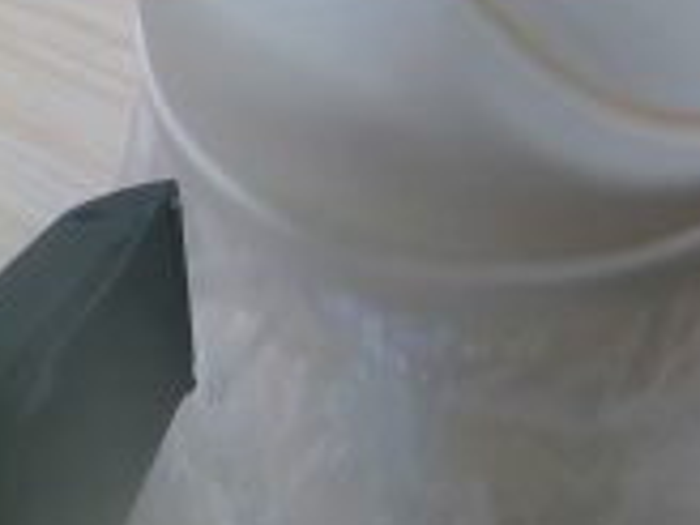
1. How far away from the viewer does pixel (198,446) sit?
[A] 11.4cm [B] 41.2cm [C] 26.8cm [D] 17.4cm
C
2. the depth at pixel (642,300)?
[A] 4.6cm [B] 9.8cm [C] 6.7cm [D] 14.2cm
D
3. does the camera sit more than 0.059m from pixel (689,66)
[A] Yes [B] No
A
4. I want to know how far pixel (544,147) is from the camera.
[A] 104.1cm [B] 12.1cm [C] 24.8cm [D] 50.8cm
B
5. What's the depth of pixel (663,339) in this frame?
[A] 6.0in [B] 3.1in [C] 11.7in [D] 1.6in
A
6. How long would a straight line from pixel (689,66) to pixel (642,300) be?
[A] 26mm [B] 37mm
B
